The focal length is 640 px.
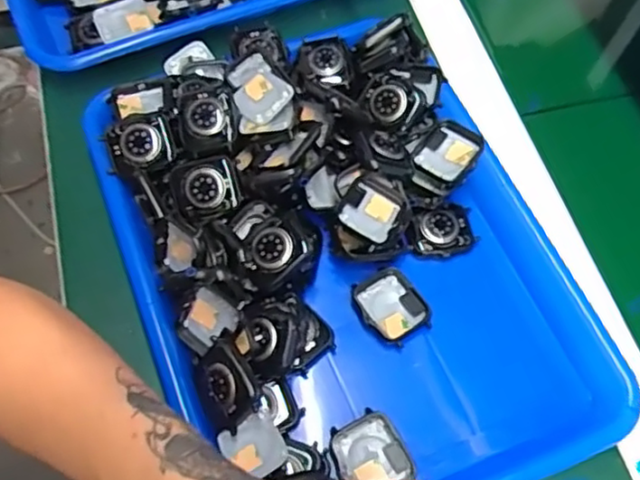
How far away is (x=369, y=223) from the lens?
0.391 meters

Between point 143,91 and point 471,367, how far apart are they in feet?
0.922

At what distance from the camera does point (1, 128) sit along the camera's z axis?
1305 millimetres

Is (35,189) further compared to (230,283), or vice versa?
(35,189)

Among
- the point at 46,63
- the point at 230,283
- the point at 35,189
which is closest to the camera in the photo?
the point at 230,283

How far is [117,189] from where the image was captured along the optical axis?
1.320 feet

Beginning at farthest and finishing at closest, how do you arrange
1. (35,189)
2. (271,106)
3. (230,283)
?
(35,189), (271,106), (230,283)

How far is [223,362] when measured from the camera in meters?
0.346

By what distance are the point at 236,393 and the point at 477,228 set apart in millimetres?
196

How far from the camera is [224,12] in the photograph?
479 mm

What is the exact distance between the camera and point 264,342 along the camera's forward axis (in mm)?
362

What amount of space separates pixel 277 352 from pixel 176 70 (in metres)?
0.210

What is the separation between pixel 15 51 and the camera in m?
1.385

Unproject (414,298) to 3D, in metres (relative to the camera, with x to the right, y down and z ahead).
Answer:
(0.059, 0.037, 0.400)

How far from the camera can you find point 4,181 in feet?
4.073

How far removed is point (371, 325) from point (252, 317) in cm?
7.3

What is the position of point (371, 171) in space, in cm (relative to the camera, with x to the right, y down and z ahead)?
(3.1, -4.2, 39.4)

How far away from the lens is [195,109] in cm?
40.0

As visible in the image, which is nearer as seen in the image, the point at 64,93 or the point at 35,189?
the point at 64,93

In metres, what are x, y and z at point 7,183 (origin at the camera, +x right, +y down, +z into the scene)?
(-0.608, -0.111, 1.238)

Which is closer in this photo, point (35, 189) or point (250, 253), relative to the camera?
point (250, 253)

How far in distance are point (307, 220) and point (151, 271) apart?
4.04 inches

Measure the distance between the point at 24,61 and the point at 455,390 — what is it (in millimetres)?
1339
